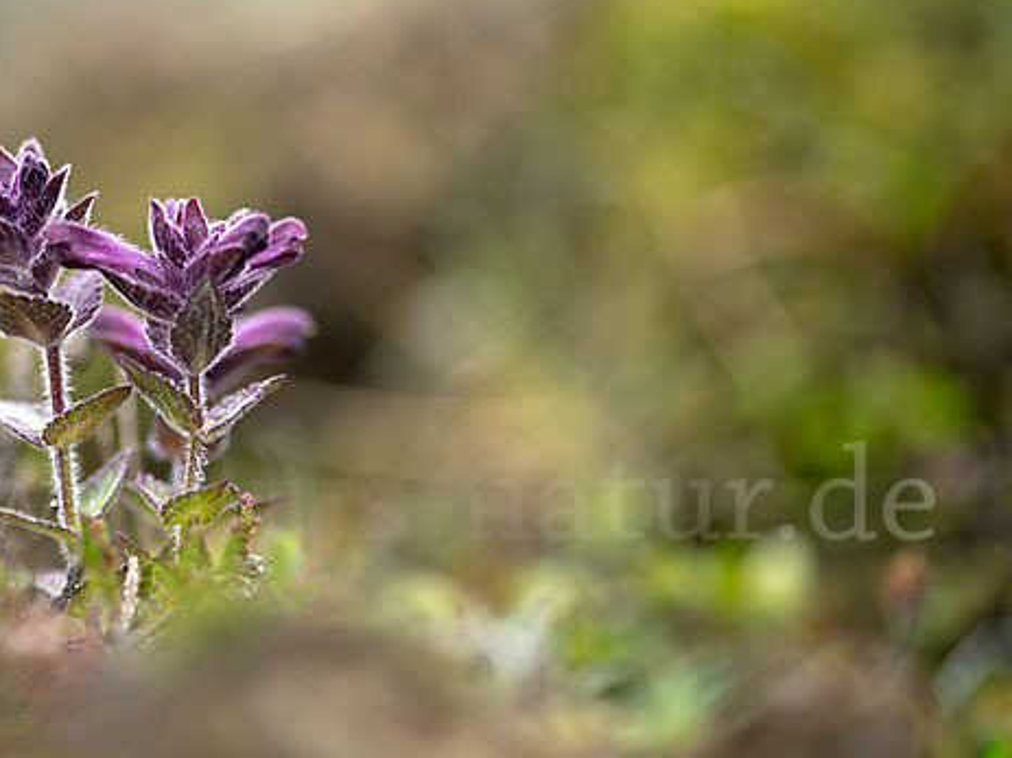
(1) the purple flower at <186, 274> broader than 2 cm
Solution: Yes
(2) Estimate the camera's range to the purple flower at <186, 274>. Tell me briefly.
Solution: I'd say 29 cm.
